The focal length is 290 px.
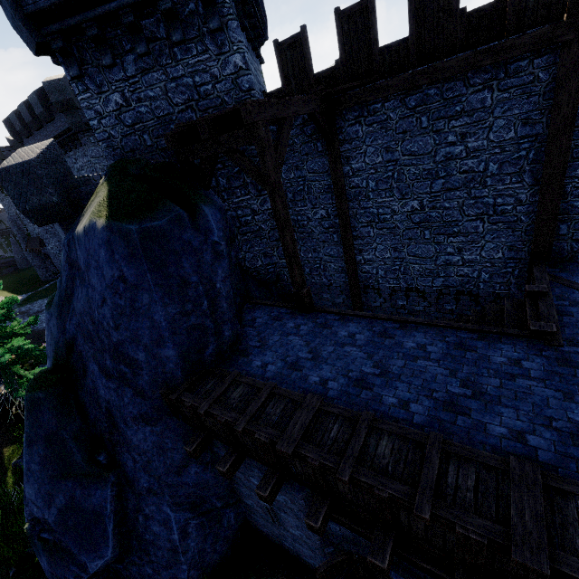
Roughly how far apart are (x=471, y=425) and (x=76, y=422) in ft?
31.2

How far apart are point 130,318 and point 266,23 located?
11943 mm

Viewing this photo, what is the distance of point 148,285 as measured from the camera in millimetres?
6480

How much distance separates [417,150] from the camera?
7.71 m

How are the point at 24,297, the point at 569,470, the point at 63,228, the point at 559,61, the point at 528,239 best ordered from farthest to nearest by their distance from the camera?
the point at 24,297
the point at 63,228
the point at 528,239
the point at 559,61
the point at 569,470

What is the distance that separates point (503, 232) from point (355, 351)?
528 cm

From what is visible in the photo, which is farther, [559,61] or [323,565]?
[559,61]

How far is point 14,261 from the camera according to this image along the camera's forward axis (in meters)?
58.4

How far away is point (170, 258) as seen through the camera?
21.4 feet

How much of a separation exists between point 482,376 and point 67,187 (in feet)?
39.7

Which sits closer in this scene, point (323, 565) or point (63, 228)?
point (323, 565)

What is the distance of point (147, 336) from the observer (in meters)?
6.71

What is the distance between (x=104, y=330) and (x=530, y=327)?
9187 mm

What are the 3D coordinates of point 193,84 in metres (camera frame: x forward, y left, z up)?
(7.91, 2.63, 5.60)

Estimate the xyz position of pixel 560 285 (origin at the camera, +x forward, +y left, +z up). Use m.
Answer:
(6.51, -6.09, 0.09)

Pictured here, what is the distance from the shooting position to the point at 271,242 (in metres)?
9.93

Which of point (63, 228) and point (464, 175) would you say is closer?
point (464, 175)

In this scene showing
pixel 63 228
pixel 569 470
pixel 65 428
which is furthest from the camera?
pixel 63 228

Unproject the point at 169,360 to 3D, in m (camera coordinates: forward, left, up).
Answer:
(6.69, 2.77, -1.64)

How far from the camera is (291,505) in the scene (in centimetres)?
601

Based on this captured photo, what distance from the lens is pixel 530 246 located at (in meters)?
7.48

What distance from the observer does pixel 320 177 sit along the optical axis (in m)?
9.50

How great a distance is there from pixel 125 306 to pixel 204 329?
6.22 feet
